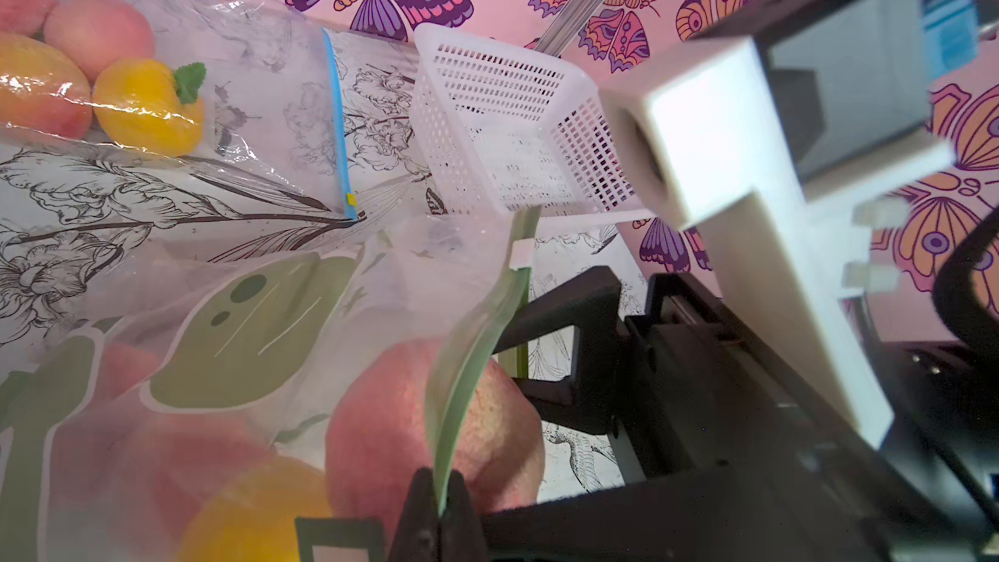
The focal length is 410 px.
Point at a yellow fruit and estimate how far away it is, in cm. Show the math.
Pixel: (142, 114)
Endpoints: (139, 148), (159, 62)
Span in pixels = √((159 − 139)² + (148 − 62)²) = 88 px
True span ≈ 6.3 cm
Depth = focal length × true span ÷ span in pixels = 410 × 6.3 ÷ 88 = 29.4 cm
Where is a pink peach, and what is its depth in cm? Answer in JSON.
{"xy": [97, 29], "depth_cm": 31.1}
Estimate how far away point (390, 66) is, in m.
0.584
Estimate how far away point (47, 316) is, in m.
0.269
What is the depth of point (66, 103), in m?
0.284
